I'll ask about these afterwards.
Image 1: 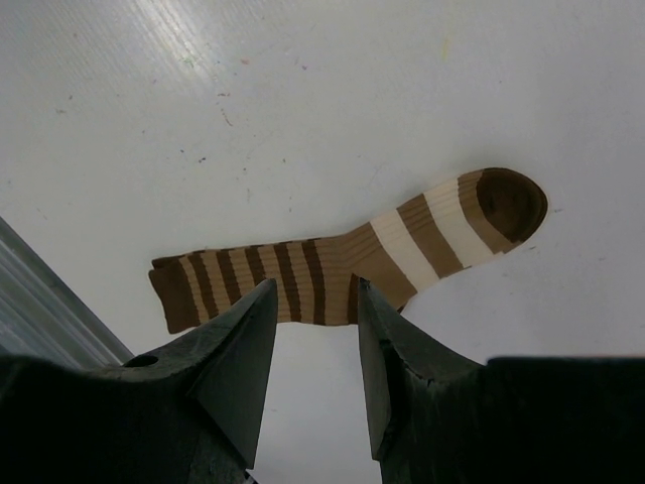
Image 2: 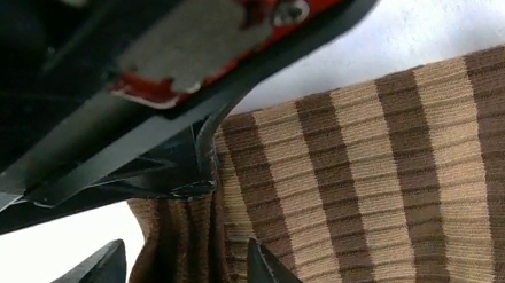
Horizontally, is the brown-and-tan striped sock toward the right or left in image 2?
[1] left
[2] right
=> 2
